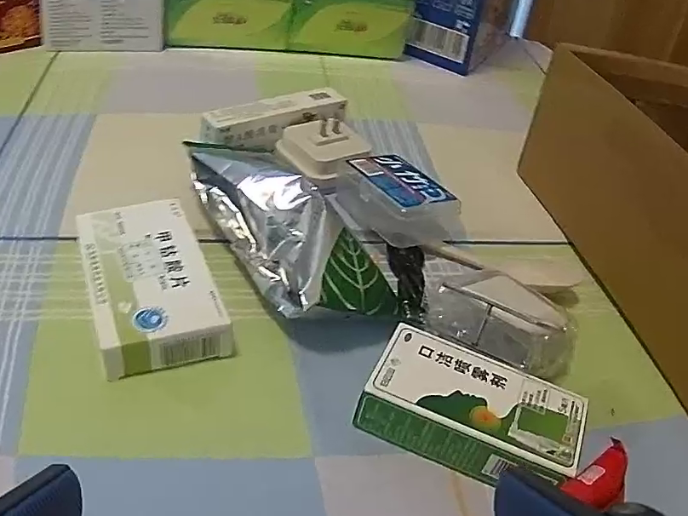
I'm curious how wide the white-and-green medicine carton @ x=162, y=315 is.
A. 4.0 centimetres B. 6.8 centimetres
B. 6.8 centimetres
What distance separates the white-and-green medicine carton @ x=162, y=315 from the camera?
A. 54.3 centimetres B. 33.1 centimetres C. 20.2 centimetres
B. 33.1 centimetres
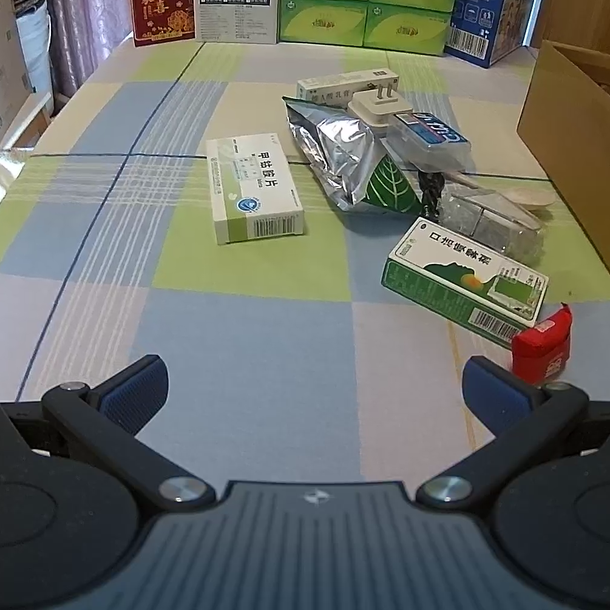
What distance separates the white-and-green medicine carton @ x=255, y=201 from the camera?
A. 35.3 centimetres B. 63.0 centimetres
A. 35.3 centimetres
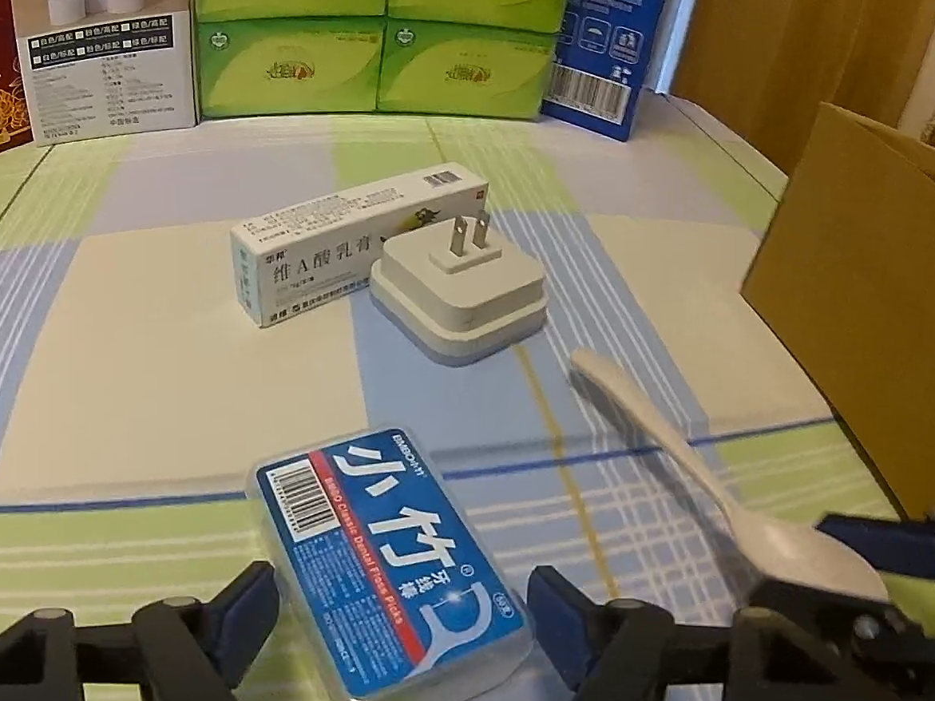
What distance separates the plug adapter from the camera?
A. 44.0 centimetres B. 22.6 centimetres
B. 22.6 centimetres
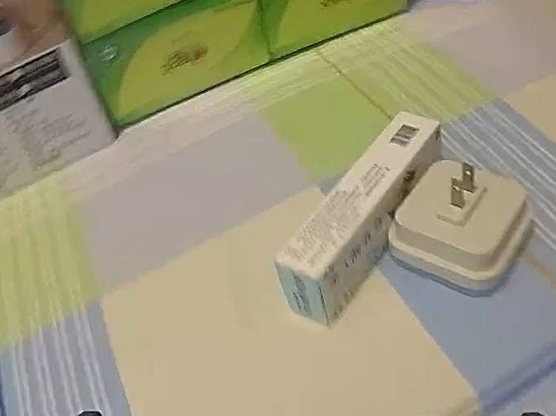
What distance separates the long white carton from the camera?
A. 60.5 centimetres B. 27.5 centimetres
B. 27.5 centimetres
